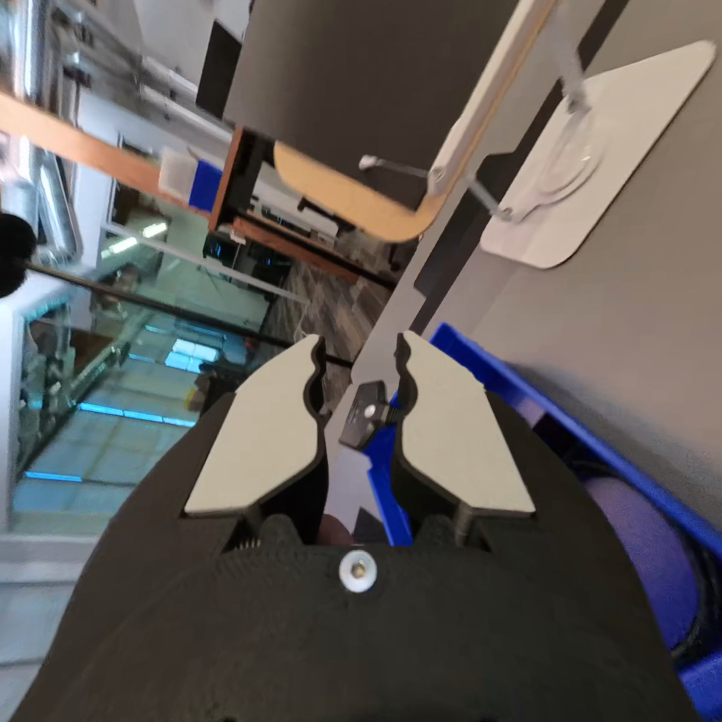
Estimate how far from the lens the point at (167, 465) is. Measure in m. Estimated at 0.071m.
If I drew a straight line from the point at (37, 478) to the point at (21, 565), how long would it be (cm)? Looks like 114.9cm.
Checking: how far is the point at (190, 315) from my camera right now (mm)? Looks like 1622mm.
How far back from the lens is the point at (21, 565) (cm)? It's roughly 345.9cm from the lens.
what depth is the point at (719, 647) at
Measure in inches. It's 7.1in away.
